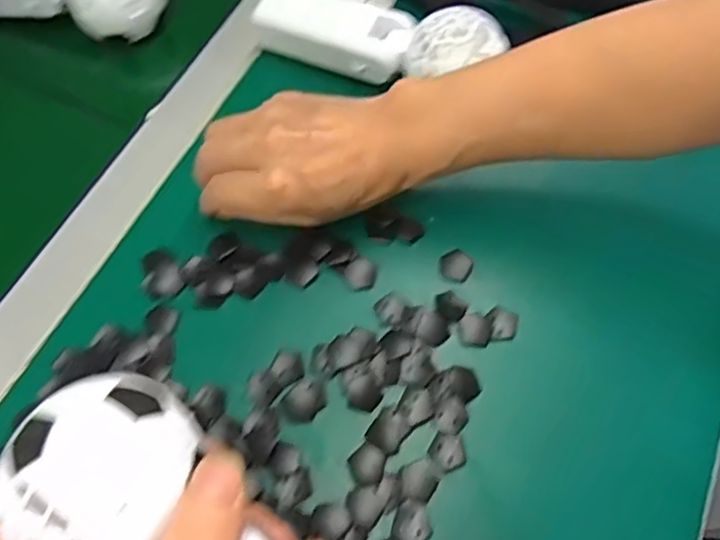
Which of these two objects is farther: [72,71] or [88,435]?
[72,71]

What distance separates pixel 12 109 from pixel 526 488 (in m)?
0.451

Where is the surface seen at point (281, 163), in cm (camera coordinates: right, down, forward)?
(-4.1, -5.5, 33.5)

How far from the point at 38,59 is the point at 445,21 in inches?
12.57

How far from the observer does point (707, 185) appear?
374 millimetres

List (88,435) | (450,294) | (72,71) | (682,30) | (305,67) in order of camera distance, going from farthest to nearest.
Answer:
(72,71), (305,67), (450,294), (682,30), (88,435)

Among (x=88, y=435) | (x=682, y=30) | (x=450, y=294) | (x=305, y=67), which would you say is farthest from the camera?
(x=305, y=67)

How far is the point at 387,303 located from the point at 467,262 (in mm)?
52

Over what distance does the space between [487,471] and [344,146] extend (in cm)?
18.0

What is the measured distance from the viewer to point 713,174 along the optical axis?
37.2 centimetres

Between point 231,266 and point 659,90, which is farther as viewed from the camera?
point 231,266

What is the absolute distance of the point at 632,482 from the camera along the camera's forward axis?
0.322 meters

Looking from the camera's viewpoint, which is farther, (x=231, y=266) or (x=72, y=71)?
(x=72, y=71)

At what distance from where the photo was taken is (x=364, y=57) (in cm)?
41.6

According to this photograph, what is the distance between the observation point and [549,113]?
311 millimetres

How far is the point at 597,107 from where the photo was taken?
0.302 m

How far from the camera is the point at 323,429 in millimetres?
338

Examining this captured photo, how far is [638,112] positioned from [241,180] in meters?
0.197

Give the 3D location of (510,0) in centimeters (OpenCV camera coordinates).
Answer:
(10.8, -19.4, 46.2)

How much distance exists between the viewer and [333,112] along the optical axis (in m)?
0.348

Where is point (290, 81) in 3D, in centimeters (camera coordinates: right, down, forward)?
(-5.0, -13.5, 46.1)

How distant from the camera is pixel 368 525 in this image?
1.044ft

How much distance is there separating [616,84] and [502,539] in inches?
8.63
